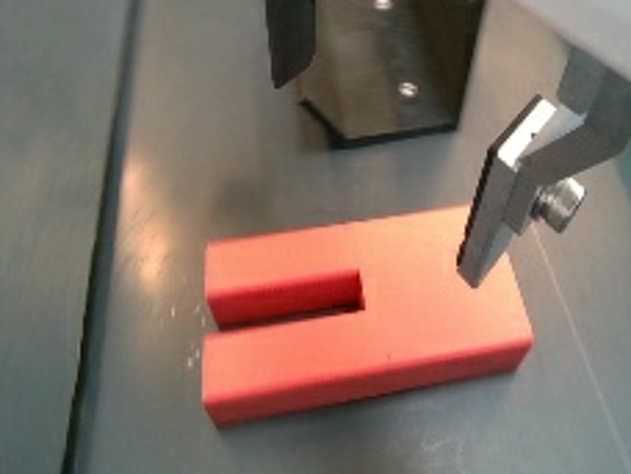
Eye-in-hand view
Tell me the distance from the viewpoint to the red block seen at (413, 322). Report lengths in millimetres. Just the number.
201
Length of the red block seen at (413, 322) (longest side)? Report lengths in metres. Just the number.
0.151
